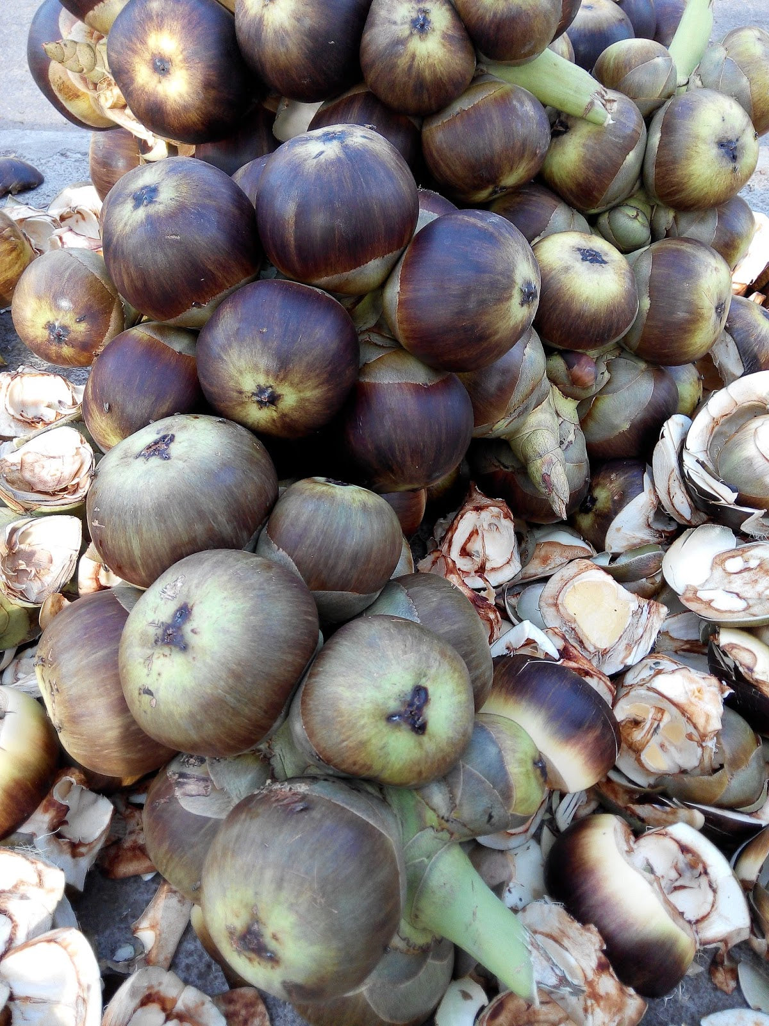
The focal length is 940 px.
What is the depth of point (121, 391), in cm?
49.5
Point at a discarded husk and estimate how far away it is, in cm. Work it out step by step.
Location: (620, 902)
Endpoints: (571, 826), (676, 984)
Apparent size = sqrt((676 - 571)^2 + (984 - 826)^2) = 190 px
Actual size ≈ 9.7 cm
Depth = focal length * actual size / apparent size = 940 * 9.7 / 190 = 48.0 cm
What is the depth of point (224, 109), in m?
0.558
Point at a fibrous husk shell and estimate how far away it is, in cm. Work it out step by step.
Location: (668, 719)
Endpoints: (654, 783), (679, 662)
Apparent size = sqrt((679 - 654)^2 + (783 - 662)^2) = 124 px
Actual size ≈ 7.3 cm
Depth = focal length * actual size / apparent size = 940 * 7.3 / 124 = 55.3 cm
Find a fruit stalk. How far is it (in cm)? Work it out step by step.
Location: (559, 85)
Endpoints: (485, 61), (613, 108)
Apparent size = sqrt((613 - 485)^2 + (108 - 61)^2) = 136 px
Actual size ≈ 8.6 cm
Depth = focal length * actual size / apparent size = 940 * 8.6 / 136 = 59.4 cm
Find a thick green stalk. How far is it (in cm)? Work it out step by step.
Location: (459, 898)
Endpoints: (384, 789), (532, 1000)
Apparent size = sqrt((532 - 384)^2 + (1000 - 789)^2) = 258 px
Actual size ≈ 11.6 cm
Depth = focal length * actual size / apparent size = 940 * 11.6 / 258 = 42.3 cm
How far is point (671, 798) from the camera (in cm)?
55.4
